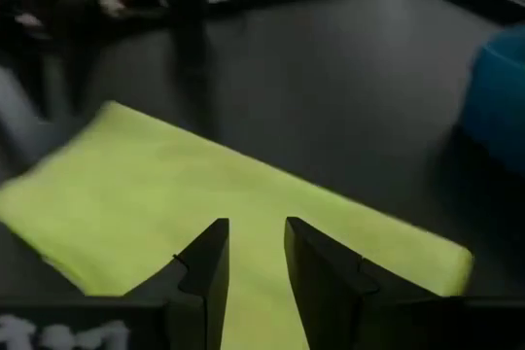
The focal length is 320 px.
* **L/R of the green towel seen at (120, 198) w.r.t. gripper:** Left
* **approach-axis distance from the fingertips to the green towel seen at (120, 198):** 0.128m
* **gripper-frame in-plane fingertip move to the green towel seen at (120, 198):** Left 0.094m, down 0.047m
